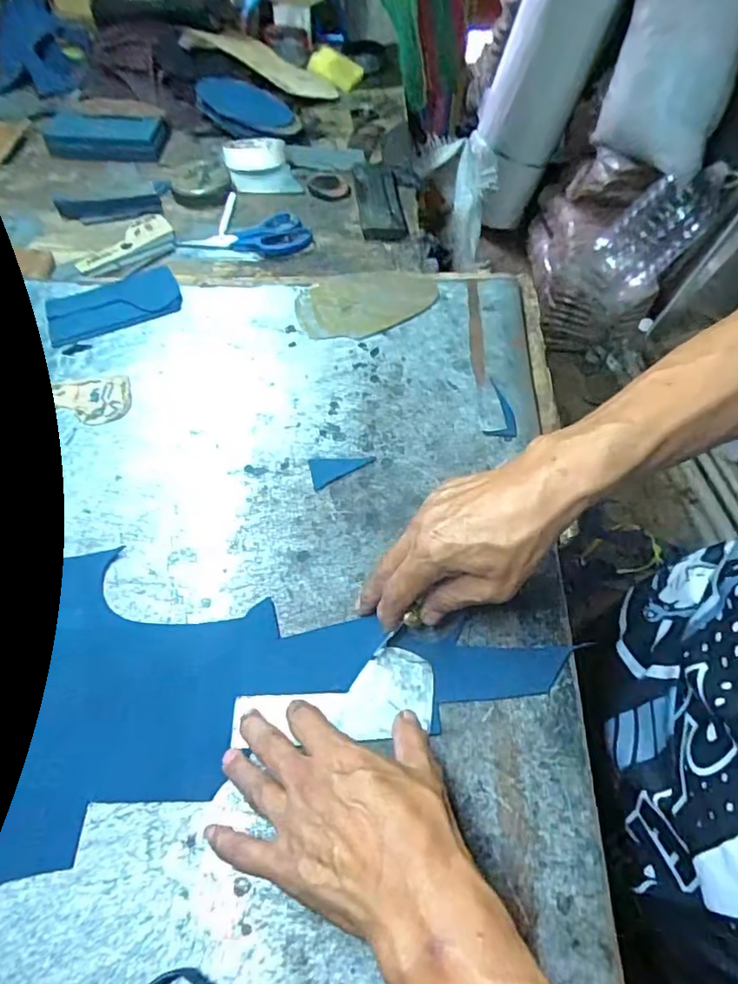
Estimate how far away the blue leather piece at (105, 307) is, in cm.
60.1
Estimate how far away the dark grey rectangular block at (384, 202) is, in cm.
75.3
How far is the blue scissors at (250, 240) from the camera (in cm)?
69.3
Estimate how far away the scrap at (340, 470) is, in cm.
48.8
